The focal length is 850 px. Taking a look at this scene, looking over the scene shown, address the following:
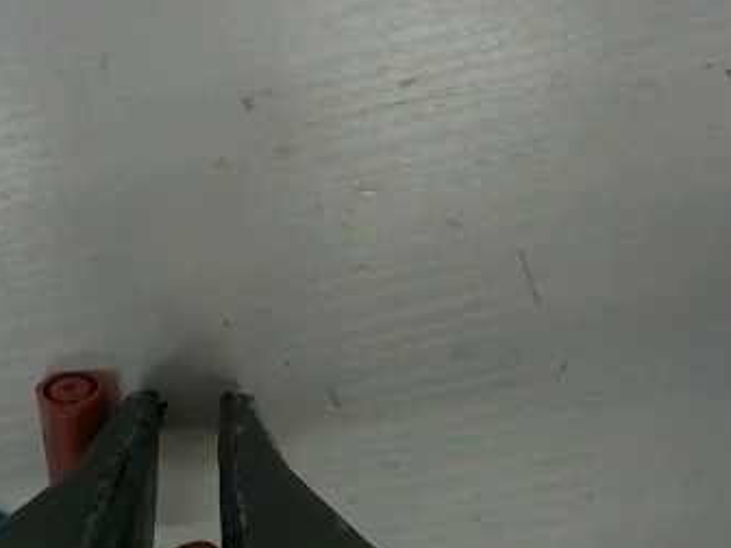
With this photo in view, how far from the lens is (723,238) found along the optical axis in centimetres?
15.2

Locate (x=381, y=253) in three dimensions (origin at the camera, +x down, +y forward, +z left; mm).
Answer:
(-3, 141, -2)

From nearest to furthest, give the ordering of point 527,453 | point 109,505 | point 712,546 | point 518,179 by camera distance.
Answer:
point 109,505 → point 518,179 → point 527,453 → point 712,546

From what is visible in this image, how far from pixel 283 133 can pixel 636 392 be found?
8.4 centimetres

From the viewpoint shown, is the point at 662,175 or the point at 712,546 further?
the point at 712,546

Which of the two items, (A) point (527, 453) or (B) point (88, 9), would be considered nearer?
(B) point (88, 9)

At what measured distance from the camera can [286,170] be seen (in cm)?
13.1

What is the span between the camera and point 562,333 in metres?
0.156

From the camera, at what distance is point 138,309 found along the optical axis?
138 millimetres

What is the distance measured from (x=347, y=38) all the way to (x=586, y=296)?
0.063 metres

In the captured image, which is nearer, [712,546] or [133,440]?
[133,440]

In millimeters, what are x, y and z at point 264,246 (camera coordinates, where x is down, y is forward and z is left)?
(-4, 137, 17)

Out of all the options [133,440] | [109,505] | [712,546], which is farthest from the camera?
[712,546]

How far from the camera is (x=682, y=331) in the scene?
0.160 m

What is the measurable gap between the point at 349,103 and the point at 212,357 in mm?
49

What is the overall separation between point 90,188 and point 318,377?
5.2 centimetres

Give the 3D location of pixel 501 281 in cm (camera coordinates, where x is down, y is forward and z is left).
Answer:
(0.1, 14.8, -2.3)

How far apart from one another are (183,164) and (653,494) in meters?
0.116

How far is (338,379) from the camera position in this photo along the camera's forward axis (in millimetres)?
151

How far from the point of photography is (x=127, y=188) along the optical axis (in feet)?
0.419

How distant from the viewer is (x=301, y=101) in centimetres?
12.7

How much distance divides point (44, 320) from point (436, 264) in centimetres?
6.6

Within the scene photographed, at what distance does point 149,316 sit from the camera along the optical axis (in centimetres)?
13.8
